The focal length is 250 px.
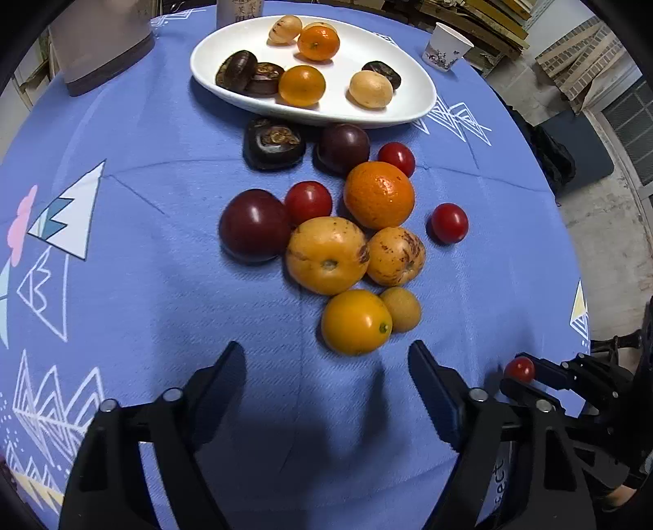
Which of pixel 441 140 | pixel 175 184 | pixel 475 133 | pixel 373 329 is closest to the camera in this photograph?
pixel 373 329

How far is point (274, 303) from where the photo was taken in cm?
14.7

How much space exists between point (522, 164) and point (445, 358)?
339mm

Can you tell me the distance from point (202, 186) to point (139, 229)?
0.054m

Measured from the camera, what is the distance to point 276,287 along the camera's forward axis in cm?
14.9

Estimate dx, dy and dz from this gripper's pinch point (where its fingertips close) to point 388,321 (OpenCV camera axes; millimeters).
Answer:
(32, -12, -5)

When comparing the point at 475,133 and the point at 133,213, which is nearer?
the point at 133,213

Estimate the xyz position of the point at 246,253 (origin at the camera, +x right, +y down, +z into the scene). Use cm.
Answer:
(-4.3, -1.3, 12.9)

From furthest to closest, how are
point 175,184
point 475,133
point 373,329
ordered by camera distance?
point 475,133
point 175,184
point 373,329

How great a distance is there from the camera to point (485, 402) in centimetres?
6.6

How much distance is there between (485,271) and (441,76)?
347 mm

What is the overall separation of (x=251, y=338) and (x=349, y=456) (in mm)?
101

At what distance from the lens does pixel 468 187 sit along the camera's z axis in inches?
8.52

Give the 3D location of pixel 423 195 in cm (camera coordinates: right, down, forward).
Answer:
(8.2, -7.0, 19.6)

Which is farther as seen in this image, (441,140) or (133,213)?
(441,140)

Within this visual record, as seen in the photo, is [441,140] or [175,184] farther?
[441,140]

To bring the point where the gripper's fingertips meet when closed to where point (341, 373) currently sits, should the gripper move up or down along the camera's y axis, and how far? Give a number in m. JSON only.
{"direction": "down", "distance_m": 0.024}

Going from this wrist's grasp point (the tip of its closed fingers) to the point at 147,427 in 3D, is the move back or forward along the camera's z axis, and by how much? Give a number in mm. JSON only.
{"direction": "back", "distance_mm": 73}

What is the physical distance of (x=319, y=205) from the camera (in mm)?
142

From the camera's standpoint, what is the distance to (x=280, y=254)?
0.458 feet

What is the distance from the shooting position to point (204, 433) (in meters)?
0.067

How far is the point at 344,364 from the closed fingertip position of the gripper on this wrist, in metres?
0.028

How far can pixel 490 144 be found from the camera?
10.16 inches

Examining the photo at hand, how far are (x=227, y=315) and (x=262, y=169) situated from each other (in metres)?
0.103

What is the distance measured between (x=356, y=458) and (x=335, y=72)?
1.159 ft

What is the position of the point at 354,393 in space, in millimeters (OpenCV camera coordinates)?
(16, 72, 145)

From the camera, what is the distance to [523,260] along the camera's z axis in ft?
0.712
